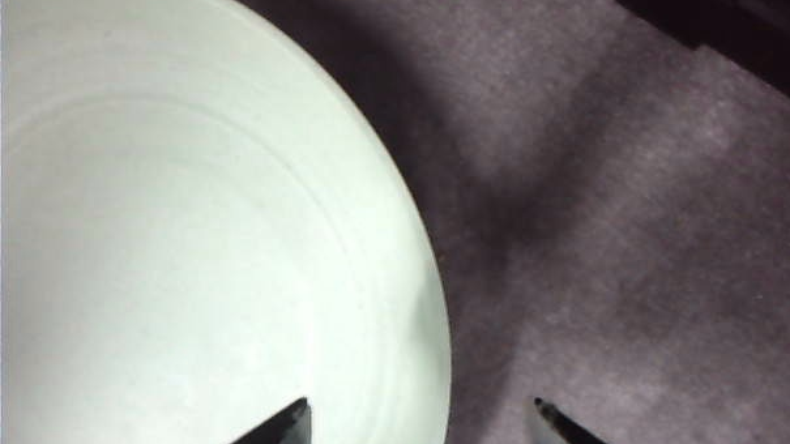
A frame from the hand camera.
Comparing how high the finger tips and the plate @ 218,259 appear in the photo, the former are lower.
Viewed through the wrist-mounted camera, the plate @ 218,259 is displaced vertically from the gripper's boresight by 2 centimeters up.
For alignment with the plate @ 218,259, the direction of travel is left.
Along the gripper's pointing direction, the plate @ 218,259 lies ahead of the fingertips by 6 centimeters.
